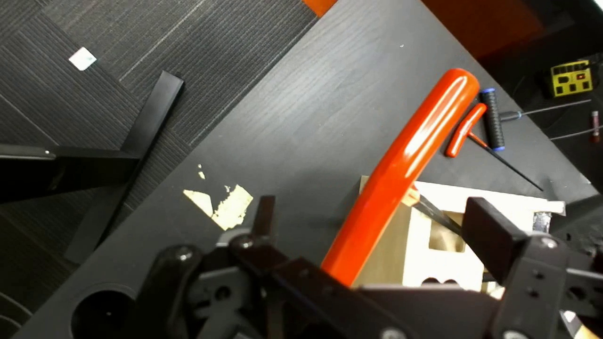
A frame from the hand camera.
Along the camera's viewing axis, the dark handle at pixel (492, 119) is 43.2 centimetres out.
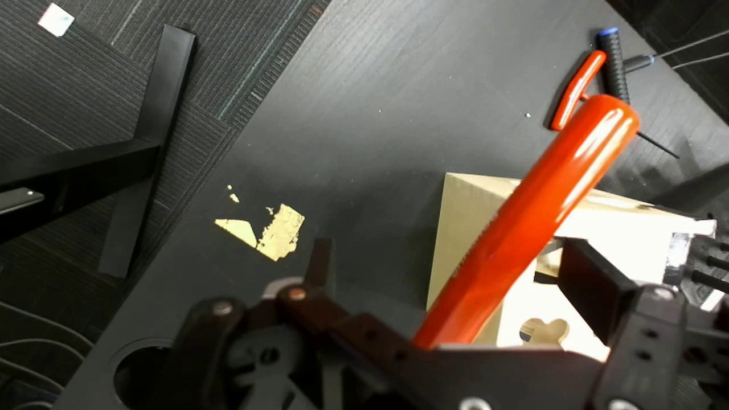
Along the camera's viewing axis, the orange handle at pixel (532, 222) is 13.9 centimetres out.
